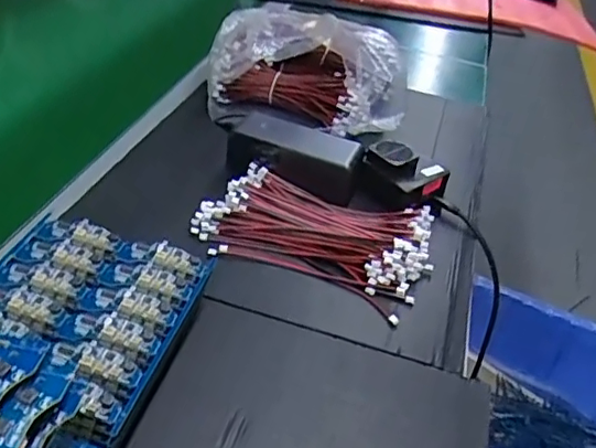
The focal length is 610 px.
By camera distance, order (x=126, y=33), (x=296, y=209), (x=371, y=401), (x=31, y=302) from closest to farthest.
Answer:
(x=31, y=302)
(x=371, y=401)
(x=296, y=209)
(x=126, y=33)

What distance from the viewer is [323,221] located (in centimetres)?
55.8

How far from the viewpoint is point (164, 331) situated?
1.328 ft

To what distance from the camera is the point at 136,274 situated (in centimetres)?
43.5

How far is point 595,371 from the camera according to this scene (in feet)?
3.937

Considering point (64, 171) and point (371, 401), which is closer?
point (371, 401)

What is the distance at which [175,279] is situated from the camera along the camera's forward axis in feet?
1.443

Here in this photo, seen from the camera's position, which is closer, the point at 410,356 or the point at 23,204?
the point at 410,356

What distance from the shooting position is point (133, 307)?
0.412 metres

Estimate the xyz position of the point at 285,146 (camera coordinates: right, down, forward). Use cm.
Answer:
(-1.2, -7.4, 58.9)

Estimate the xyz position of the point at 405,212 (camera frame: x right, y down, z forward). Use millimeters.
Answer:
(104, -11, 590)

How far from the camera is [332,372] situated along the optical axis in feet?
1.494

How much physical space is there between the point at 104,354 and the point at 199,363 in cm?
8.3

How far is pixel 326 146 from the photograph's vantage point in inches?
22.96

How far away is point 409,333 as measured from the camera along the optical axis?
482mm

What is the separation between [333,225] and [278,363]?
0.494 ft

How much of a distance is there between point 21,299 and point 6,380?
0.163 meters

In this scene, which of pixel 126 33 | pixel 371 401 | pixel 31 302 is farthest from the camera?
pixel 126 33

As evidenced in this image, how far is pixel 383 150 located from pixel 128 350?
0.331 metres

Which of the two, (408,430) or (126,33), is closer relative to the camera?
(408,430)

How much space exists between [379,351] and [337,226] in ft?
0.423

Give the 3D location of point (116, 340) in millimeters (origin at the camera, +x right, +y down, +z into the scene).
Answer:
(-115, 74, 390)

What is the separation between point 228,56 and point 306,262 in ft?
1.031
